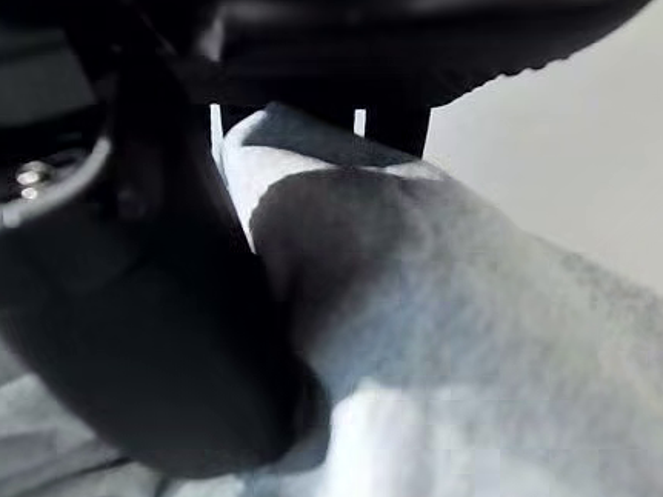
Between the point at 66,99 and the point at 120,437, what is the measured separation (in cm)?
5.2

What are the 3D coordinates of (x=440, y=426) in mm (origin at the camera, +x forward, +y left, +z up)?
(76, -17, -29)

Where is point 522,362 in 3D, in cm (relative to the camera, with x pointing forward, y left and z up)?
(7.9, -3.1, -1.9)

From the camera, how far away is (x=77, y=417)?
7.1 centimetres

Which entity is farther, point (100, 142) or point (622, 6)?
point (622, 6)

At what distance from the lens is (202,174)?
0.063 m

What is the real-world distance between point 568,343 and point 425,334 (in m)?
0.025

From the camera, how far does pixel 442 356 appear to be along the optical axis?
7.8 centimetres

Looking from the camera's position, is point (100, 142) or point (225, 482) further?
point (225, 482)

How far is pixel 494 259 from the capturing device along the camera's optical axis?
0.275 feet

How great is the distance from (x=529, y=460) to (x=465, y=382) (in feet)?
0.047

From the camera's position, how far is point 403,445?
0.075 metres

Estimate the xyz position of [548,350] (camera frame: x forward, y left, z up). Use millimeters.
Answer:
(80, -36, -17)

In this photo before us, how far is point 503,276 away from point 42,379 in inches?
2.98

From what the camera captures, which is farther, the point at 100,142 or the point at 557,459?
the point at 557,459

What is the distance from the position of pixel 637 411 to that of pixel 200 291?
0.237 ft

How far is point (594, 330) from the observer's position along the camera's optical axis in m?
0.084

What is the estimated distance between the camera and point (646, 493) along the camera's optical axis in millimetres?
73

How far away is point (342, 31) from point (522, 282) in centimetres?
5.2

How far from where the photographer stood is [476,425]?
2.99 inches

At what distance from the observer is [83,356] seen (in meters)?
0.063
